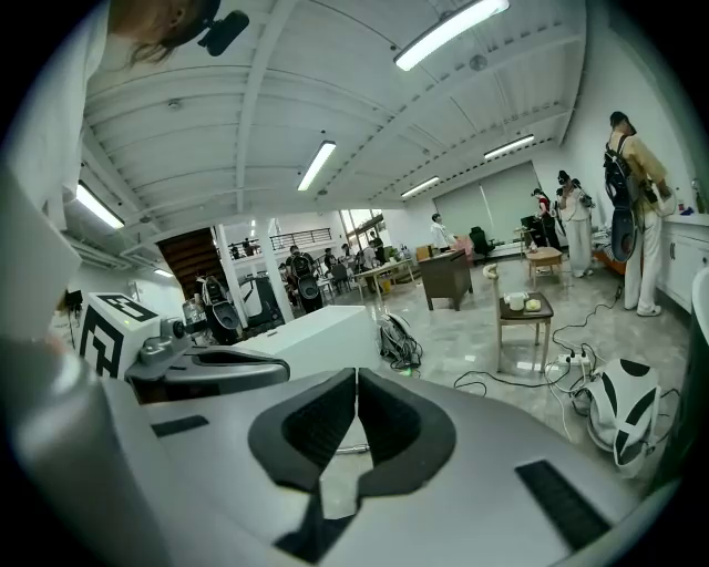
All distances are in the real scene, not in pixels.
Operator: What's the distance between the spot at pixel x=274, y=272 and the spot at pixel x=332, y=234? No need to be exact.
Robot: That's roughly 223 cm.
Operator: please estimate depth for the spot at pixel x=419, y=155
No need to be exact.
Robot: Estimated at 303 cm.
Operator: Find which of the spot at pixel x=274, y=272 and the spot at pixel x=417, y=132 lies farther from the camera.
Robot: the spot at pixel x=274, y=272
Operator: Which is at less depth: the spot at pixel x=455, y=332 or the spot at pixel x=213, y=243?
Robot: It's the spot at pixel x=455, y=332.
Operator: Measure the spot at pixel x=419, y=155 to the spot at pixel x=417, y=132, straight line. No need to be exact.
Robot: Roughly 87 cm in a straight line.
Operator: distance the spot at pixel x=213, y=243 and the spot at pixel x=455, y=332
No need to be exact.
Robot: Approximately 508 cm.
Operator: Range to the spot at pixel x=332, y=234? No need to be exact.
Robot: It's about 490 cm away.
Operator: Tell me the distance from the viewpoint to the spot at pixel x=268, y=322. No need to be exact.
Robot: It's 355 cm away.
